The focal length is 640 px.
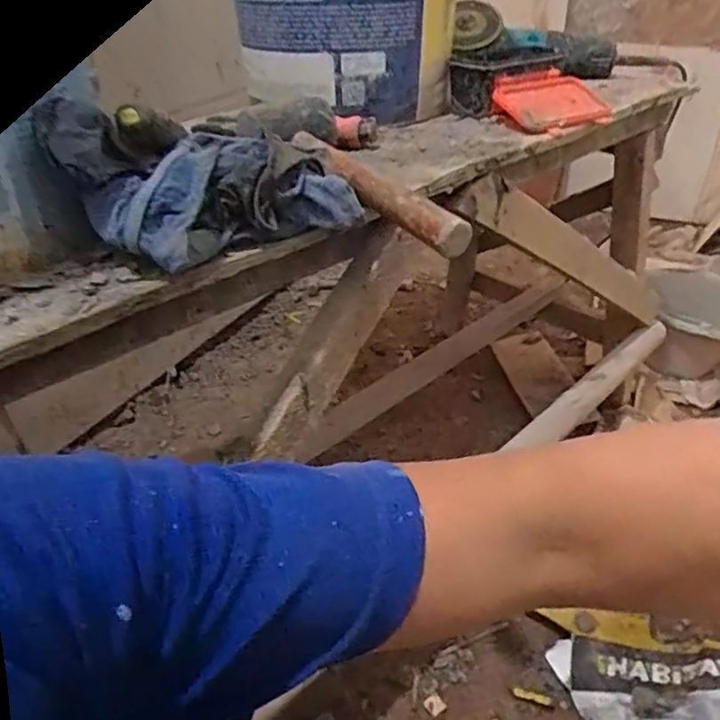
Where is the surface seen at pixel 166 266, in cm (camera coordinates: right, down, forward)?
(-13.0, -6.3, 43.1)

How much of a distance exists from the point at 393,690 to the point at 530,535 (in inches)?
27.14

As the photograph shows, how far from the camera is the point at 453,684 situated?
2.804 ft

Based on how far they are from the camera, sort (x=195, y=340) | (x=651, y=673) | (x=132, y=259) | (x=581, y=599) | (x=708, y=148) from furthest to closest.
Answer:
1. (x=708, y=148)
2. (x=195, y=340)
3. (x=651, y=673)
4. (x=132, y=259)
5. (x=581, y=599)

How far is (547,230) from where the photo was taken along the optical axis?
0.753 metres

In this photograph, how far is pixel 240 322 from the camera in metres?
1.613

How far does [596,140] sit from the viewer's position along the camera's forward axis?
32.09 inches

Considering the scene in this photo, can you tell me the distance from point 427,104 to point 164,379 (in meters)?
0.872

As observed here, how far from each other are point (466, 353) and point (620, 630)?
1.602 ft

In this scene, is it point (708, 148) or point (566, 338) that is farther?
point (708, 148)

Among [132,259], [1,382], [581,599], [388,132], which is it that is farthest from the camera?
[388,132]

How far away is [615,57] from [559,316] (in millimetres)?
480

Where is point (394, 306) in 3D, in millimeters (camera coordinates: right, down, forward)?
(87, -137, 1641)

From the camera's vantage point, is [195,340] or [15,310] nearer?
[15,310]

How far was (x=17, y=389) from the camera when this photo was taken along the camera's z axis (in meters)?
0.406

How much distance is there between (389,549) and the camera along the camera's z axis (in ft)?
0.820

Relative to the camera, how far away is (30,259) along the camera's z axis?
17.82 inches

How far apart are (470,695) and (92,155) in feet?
2.552

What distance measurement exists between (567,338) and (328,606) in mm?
1381

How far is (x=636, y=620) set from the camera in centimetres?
90.1

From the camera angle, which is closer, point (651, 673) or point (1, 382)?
point (1, 382)

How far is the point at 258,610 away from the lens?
0.239 metres

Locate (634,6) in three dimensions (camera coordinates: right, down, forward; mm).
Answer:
(744, -958, 1744)
